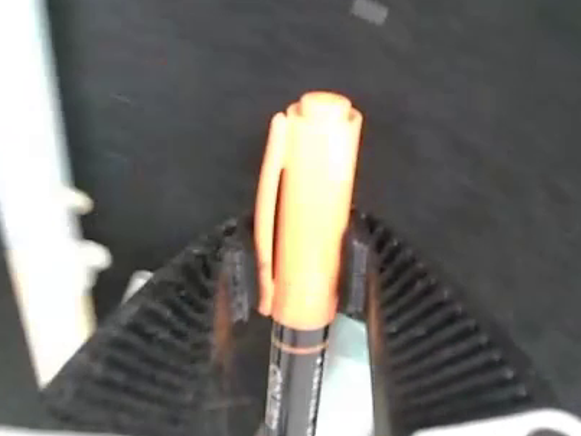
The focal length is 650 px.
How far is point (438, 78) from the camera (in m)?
0.132
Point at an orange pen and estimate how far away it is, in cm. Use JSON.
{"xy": [312, 150], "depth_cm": 11.5}
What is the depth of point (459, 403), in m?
0.088
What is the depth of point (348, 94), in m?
0.133
